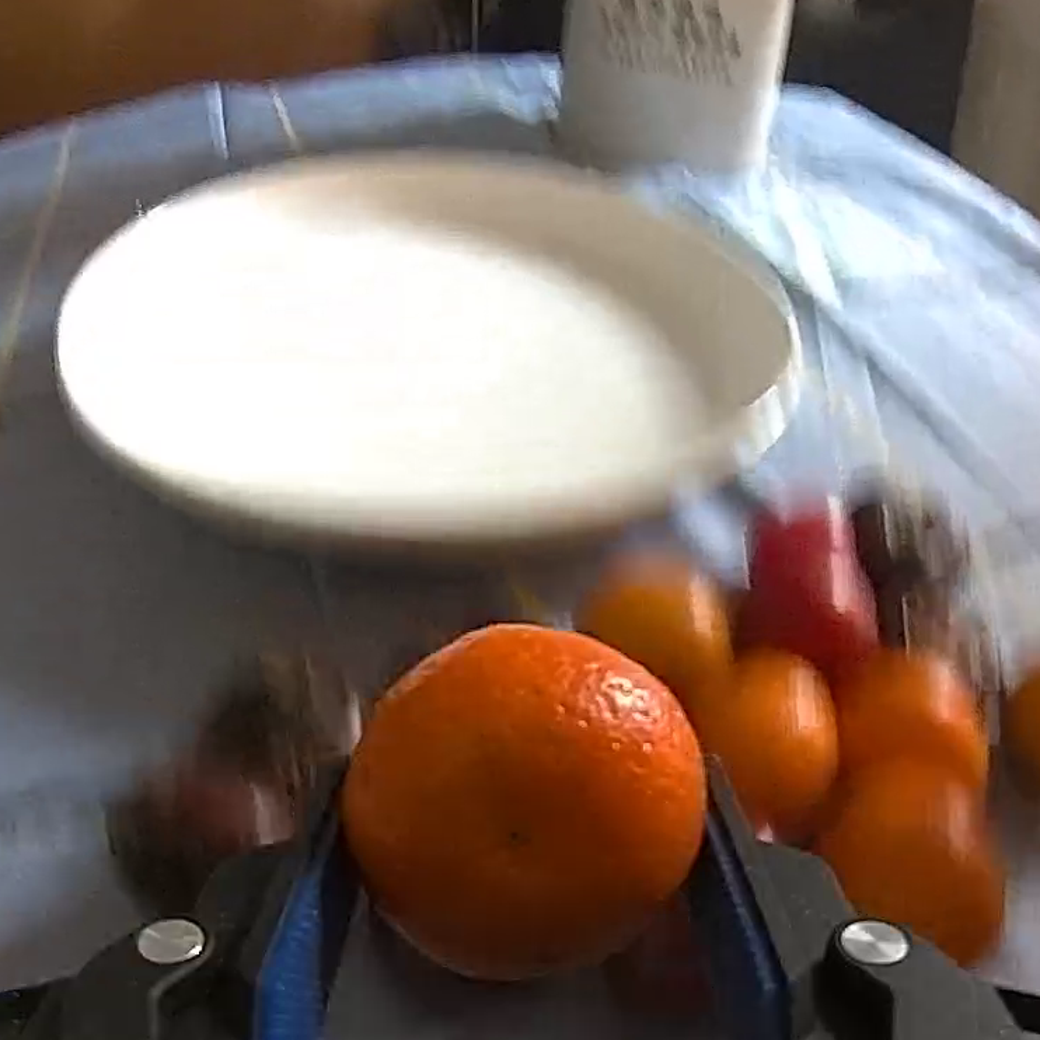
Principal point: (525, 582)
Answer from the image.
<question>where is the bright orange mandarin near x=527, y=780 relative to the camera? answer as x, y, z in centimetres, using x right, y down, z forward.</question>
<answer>0.1, 2.2, 8.9</answer>
